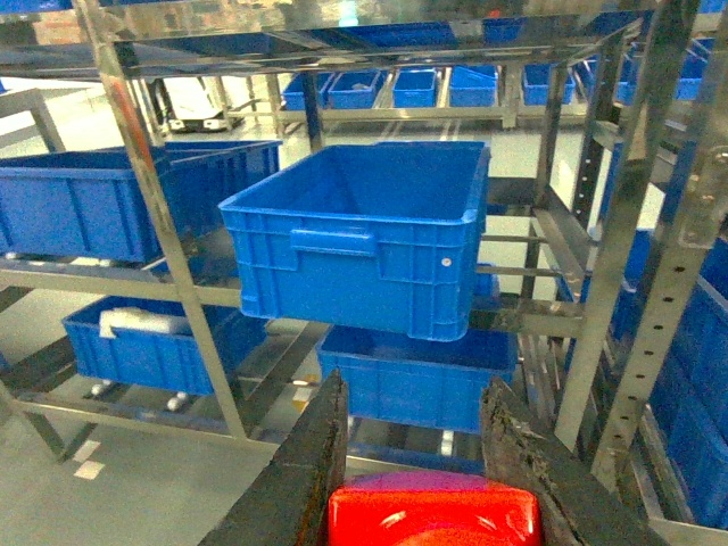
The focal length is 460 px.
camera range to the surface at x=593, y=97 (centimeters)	106.8
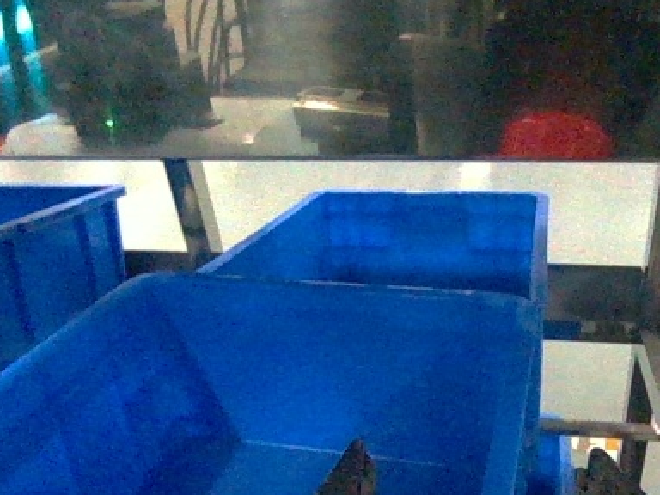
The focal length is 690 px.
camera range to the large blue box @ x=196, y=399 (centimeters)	62.1
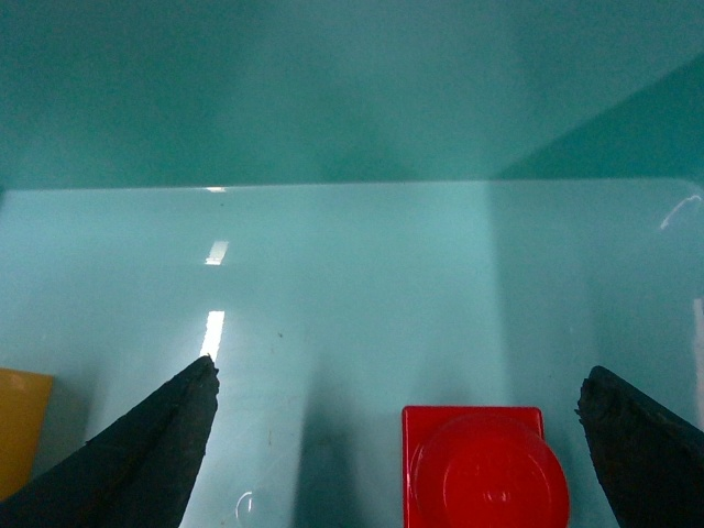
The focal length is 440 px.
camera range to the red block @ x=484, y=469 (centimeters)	8.1
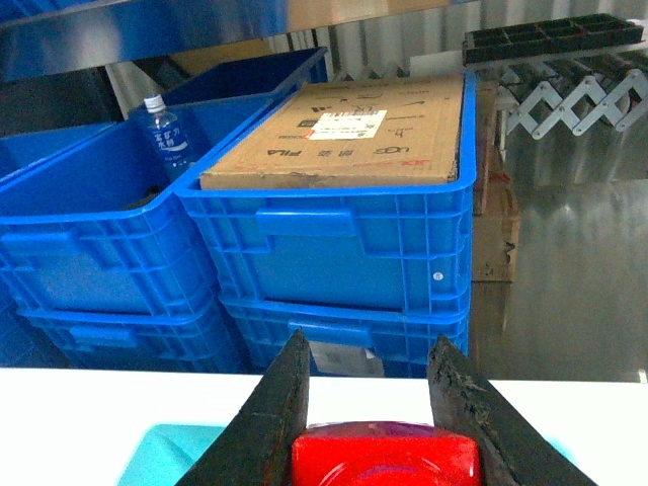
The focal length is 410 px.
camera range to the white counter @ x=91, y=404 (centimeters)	49.0
